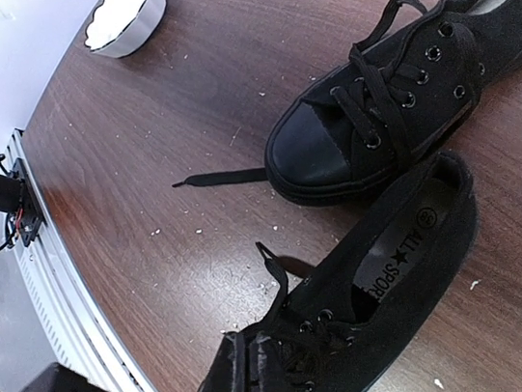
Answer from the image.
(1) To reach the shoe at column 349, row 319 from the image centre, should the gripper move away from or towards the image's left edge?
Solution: Away from.
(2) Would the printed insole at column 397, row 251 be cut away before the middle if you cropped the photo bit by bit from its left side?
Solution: No.
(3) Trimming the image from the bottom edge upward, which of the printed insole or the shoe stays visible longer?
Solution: The printed insole.
